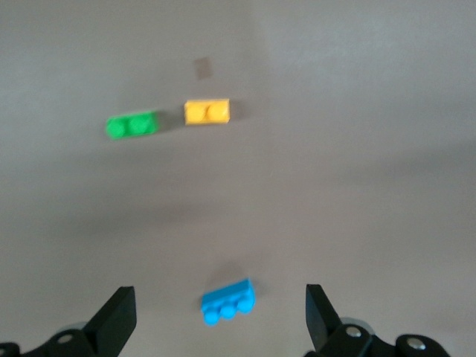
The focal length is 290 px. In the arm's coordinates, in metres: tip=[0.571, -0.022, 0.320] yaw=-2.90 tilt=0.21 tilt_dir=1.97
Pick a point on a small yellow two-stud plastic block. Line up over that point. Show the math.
Small yellow two-stud plastic block: pixel (201, 111)
Spot straight below the gripper: (227, 162)
Gap right in the image: about -0.035 m
Gap up in the image: about 0.085 m
Image right, in the arm's axes = (cos(yaw), sin(yaw)) = (cos(-2.90), sin(-2.90)) = (-0.971, -0.239)
Image up, in the arm's axes = (-sin(yaw), cos(yaw)) = (0.239, -0.971)
Move = gap right * image right + gap up * image up = -0.035 * (-0.971, -0.239) + 0.085 * (0.239, -0.971) = (0.054, -0.074) m
Goal = tip + move = (0.571, -0.022) + (0.054, -0.074) = (0.625, -0.096) m
Length of the move = sqrt(0.054^2 + (-0.074)^2) = 0.092 m
Lined up before the move (within 0.02 m)? 0.092 >= 0.02, so no
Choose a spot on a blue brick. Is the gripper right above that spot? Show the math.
Blue brick: pixel (222, 303)
Spot straight below the gripper: (227, 162)
Gap right in the image: about -0.017 m
Gap up in the image: about -0.244 m
Image right, in the arm's axes = (cos(yaw), sin(yaw)) = (cos(-2.90), sin(-2.90)) = (-0.971, -0.239)
Image up, in the arm's axes = (-sin(yaw), cos(yaw)) = (0.239, -0.971)
Move = gap right * image right + gap up * image up = -0.017 * (-0.971, -0.239) + (-0.244) * (0.239, -0.971) = (-0.042, 0.241) m
Goal = tip + move = (0.571, -0.022) + (-0.042, 0.241) = (0.529, 0.219) m
Length of the move = sqrt((-0.042)^2 + 0.241^2) = 0.245 m
Lined up (within 0.02 m)? 0.245 >= 0.02, so no
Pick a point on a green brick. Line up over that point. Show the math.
Green brick: pixel (137, 124)
Spot straight below the gripper: (227, 162)
Gap right in the image: about -0.124 m
Gap up in the image: about 0.070 m
Image right, in the arm's axes = (cos(yaw), sin(yaw)) = (cos(-2.90), sin(-2.90)) = (-0.971, -0.239)
Image up, in the arm's axes = (-sin(yaw), cos(yaw)) = (0.239, -0.971)
Move = gap right * image right + gap up * image up = -0.124 * (-0.971, -0.239) + 0.070 * (0.239, -0.971) = (0.137, -0.038) m
Goal = tip + move = (0.571, -0.022) + (0.137, -0.038) = (0.708, -0.060) m
Length of the move = sqrt(0.137^2 + (-0.038)^2) = 0.142 m
Lined up before the move (within 0.02 m)? 0.142 >= 0.02, so no
